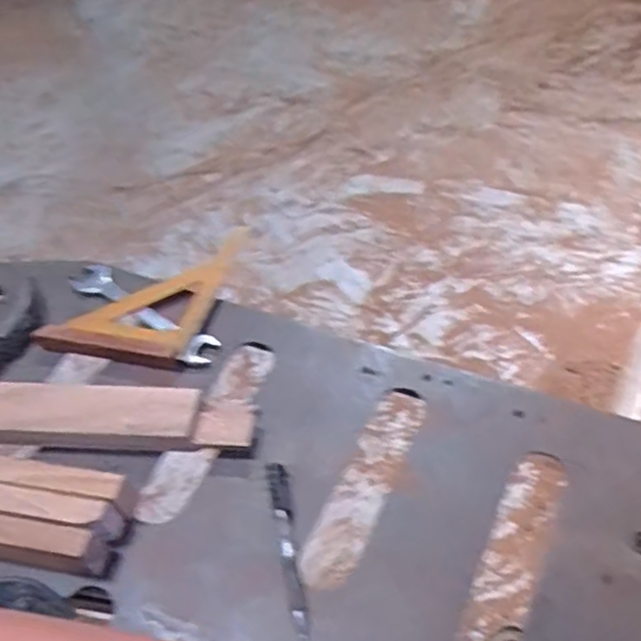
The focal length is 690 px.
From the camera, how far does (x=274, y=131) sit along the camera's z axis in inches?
84.76

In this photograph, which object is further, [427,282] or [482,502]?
[427,282]

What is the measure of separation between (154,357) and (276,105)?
176.7 cm

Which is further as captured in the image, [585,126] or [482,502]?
[585,126]

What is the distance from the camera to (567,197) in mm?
1941

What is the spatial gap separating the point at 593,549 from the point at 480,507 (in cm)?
8.8

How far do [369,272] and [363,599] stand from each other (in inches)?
54.66

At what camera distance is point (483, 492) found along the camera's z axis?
52.0 centimetres

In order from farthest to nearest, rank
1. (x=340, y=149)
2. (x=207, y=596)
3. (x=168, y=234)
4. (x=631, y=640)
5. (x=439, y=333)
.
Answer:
(x=340, y=149)
(x=168, y=234)
(x=439, y=333)
(x=207, y=596)
(x=631, y=640)

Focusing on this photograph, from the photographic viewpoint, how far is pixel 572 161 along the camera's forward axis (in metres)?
2.017

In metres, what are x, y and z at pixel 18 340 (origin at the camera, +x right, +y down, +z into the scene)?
(-0.272, 0.019, 0.656)

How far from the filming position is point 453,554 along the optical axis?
49.2 centimetres

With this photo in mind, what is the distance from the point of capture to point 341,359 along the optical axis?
633 millimetres

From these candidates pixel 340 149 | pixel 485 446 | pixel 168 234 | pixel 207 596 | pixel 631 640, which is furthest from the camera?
pixel 340 149

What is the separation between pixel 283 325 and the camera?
67.0 centimetres

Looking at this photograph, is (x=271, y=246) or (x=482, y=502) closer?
(x=482, y=502)

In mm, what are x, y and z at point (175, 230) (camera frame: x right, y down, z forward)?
(-390, -241, 1962)

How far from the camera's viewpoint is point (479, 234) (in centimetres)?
185.9

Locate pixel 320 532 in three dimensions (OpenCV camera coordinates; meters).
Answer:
(-0.001, 0.161, 0.514)

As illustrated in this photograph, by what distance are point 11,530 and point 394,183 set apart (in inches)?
65.67

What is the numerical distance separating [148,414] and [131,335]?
10.5cm

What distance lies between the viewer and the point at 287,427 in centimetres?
58.4

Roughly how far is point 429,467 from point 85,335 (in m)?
0.327
